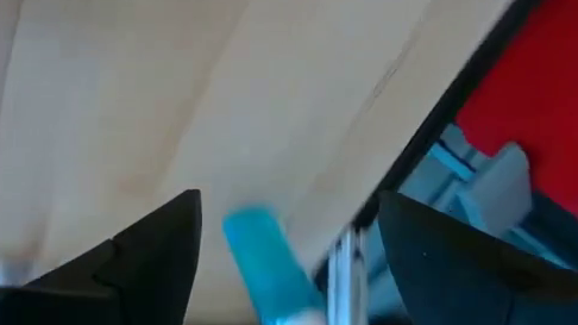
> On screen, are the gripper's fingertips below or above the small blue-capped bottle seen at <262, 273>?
above
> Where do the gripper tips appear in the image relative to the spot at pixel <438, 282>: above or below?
above
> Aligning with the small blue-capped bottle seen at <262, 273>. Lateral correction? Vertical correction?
0.006 m left and 0.067 m down
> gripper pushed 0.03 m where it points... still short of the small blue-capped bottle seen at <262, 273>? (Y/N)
Y
